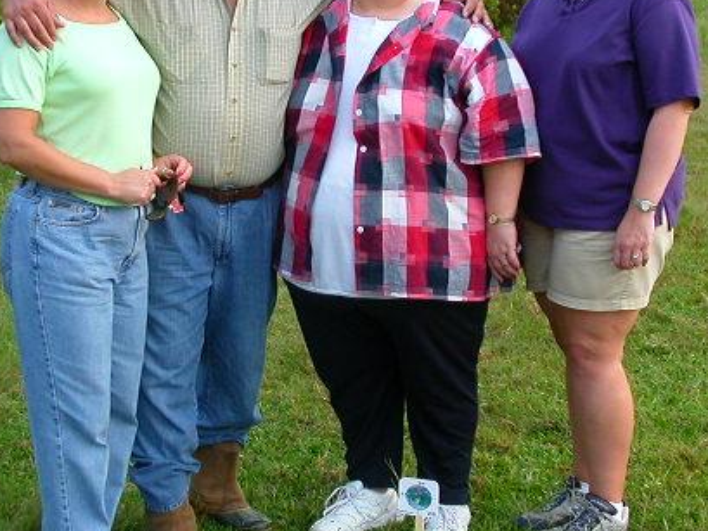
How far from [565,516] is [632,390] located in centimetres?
126

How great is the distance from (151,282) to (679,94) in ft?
4.36

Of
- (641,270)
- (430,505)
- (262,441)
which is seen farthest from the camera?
(262,441)

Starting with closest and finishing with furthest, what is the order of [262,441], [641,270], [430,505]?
[430,505] → [641,270] → [262,441]

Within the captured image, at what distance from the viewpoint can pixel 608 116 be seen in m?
3.40

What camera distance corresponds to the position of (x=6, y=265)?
10.7 feet

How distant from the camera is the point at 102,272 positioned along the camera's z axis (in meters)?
3.23

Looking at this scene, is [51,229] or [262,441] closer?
[51,229]

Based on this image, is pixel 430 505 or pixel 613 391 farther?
pixel 613 391

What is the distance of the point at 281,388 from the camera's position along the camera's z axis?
5.07 metres

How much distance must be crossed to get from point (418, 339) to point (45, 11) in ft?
3.84

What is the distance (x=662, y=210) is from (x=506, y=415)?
58.3 inches

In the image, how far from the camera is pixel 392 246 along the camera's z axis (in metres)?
3.41

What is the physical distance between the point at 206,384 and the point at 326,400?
1.14 m

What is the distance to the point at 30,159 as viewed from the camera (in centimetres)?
307

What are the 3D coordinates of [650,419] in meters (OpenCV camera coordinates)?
(0.95, 0.50, 4.71)

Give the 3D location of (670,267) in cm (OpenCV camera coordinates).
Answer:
(142, 1, 654)

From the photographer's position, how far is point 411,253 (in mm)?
3412

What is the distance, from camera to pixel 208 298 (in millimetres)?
3648

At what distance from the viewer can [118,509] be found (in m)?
3.96

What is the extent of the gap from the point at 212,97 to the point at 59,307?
636mm

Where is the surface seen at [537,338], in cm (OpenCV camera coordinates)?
(70, 28, 558)
